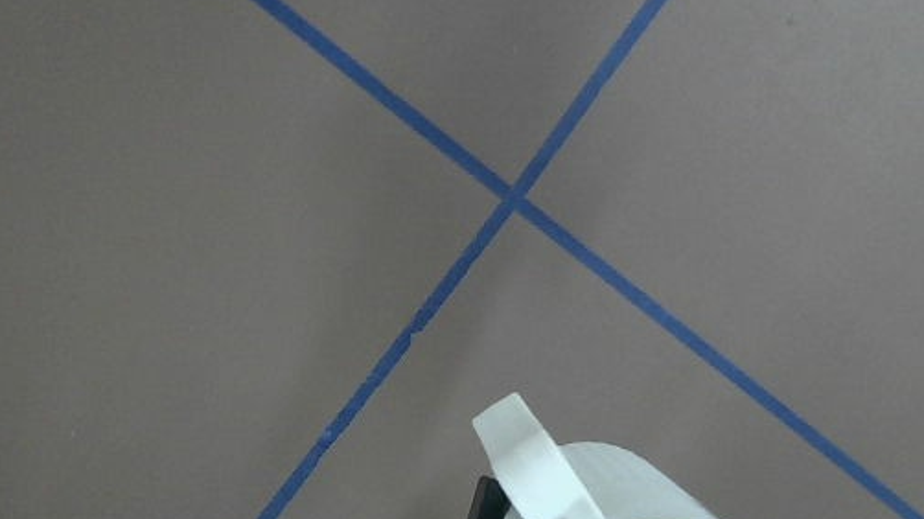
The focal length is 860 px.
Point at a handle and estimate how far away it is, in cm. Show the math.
Position in the image: (543, 488)
Edges: (505, 492), (562, 454)
Apparent size = √((562 - 505)² + (492 - 454)²) = 69 px
Physical size ≈ 2.0 cm
Depth = focal length · physical size / apparent size = 860 · 2.0 / 69 = 24.9 cm
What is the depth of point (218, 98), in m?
0.49
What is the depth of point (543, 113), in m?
0.52
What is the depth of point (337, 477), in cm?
54.1
